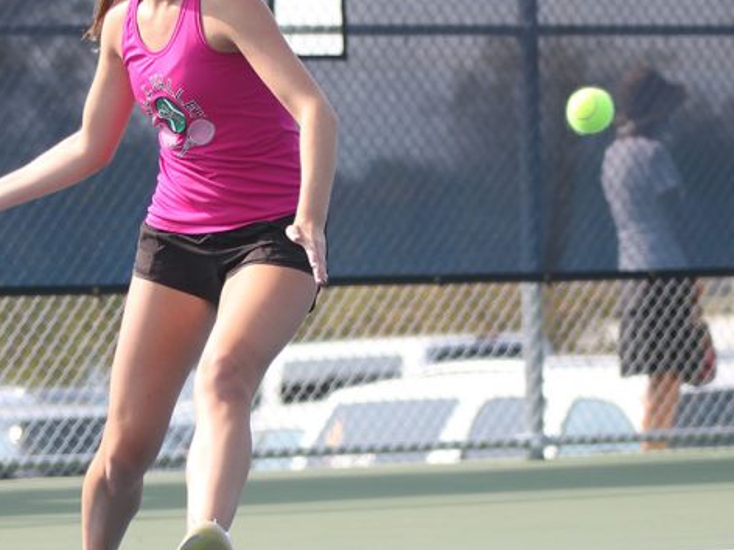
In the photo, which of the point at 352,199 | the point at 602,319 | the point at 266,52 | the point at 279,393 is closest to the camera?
the point at 266,52

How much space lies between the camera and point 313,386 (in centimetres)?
2169

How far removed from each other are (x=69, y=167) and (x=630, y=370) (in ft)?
17.0

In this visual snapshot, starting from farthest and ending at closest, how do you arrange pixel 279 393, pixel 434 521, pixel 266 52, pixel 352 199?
pixel 279 393 → pixel 352 199 → pixel 434 521 → pixel 266 52

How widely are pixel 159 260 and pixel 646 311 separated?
5093mm

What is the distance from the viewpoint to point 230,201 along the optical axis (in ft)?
18.1

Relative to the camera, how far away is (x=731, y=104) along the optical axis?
10.2m

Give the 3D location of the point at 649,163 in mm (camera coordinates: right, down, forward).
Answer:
(1101, -435, 10075)

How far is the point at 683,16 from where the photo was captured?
33.4ft

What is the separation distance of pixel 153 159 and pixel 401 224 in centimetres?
101

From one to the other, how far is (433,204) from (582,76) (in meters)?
0.79

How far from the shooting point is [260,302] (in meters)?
5.36

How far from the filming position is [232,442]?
17.3 feet

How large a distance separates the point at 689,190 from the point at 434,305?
17046 mm

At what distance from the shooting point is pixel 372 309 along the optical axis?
29495 millimetres

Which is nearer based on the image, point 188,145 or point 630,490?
point 188,145

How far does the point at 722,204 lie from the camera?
10.2 meters

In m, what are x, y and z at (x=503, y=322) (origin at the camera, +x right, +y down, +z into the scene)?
(1.36, 0.47, 25.71)

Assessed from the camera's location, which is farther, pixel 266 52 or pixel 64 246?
pixel 64 246

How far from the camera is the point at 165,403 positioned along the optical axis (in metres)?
5.64

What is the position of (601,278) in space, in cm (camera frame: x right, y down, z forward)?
(89, 1, 987)

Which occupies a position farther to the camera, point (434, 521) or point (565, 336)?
point (565, 336)

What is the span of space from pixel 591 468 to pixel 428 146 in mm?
1398
